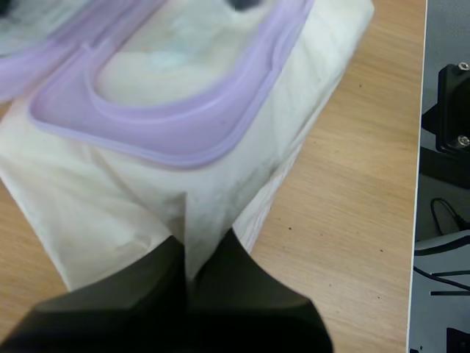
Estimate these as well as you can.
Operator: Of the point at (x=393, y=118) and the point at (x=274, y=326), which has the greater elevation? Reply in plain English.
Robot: The point at (x=274, y=326) is higher.
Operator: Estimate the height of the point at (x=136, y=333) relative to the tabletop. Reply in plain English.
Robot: Its height is 9 centimetres.
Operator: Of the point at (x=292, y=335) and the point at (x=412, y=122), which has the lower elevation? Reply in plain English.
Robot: The point at (x=412, y=122) is lower.
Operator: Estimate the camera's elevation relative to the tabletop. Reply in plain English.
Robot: The camera is at 15 centimetres.
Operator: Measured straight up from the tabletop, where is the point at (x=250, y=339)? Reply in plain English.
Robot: Its height is 10 centimetres.
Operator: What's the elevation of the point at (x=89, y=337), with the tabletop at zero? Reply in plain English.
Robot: It's 10 centimetres up.
